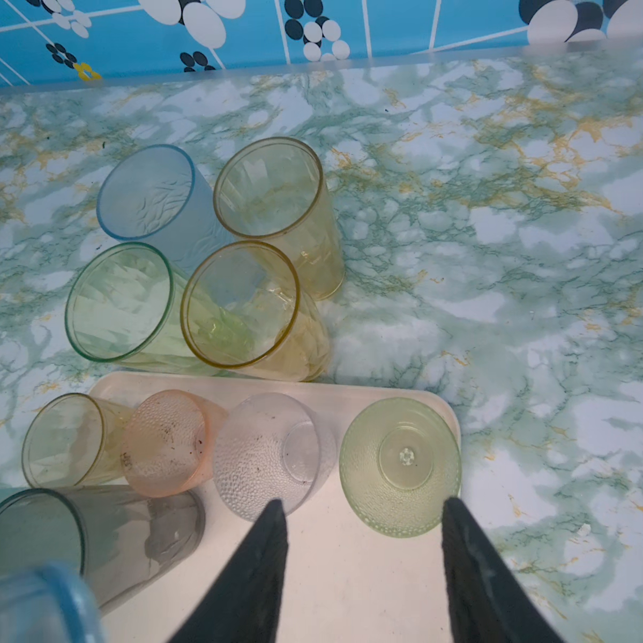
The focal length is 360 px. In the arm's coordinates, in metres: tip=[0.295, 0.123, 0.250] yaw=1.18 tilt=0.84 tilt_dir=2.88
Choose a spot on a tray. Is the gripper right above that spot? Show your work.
Tray: at (364, 581)
Spot straight below the gripper: (391, 482)
Error right in the picture ≈ -0.032 m
Error up in the picture ≈ -0.075 m
Picture right, in the arm's axes = (cos(yaw), sin(yaw)) = (cos(1.18), sin(1.18)) = (0.381, 0.925)
Picture up, in the arm's axes = (-sin(yaw), cos(yaw)) = (-0.925, 0.381)
Move = error right × picture right + error up × picture up = -0.032 × (0.381, 0.925) + (-0.075) × (-0.925, 0.381) = (0.057, -0.058) m
Target = tip + move = (0.295, 0.123) + (0.057, -0.058) = (0.352, 0.065) m
Length of the move = √(0.057² + (-0.058)²) = 0.081 m
Lined up (within 0.02 m)? 0.081 ≥ 0.02, so no
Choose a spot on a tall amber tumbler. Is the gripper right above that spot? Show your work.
Tall amber tumbler: at (256, 191)
Spot straight below the gripper: (391, 482)
Error right in the picture ≈ -0.101 m
Error up in the picture ≈ 0.207 m
Picture right, in the arm's axes = (cos(yaw), sin(yaw)) = (cos(1.18), sin(1.18)) = (0.381, 0.925)
Picture up, in the arm's axes = (-sin(yaw), cos(yaw)) = (-0.925, 0.381)
Move = error right × picture right + error up × picture up = -0.101 × (0.381, 0.925) + 0.207 × (-0.925, 0.381) = (-0.230, -0.015) m
Target = tip + move = (0.295, 0.123) + (-0.230, -0.015) = (0.065, 0.108) m
Length of the move = √((-0.230)² + (-0.015)²) = 0.230 m
Lined up (within 0.02 m)? 0.230 ≥ 0.02, so no
